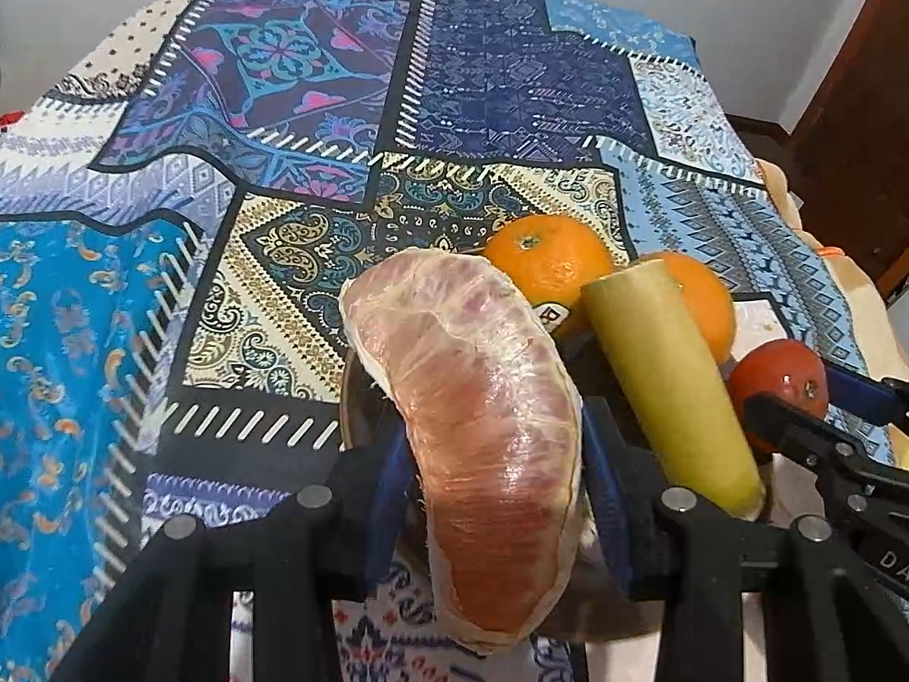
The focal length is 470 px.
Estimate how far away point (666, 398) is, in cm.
15.3
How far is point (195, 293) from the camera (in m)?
0.18
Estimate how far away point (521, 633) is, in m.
0.09
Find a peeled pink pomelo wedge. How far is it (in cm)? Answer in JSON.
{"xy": [480, 447], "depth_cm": 10.0}
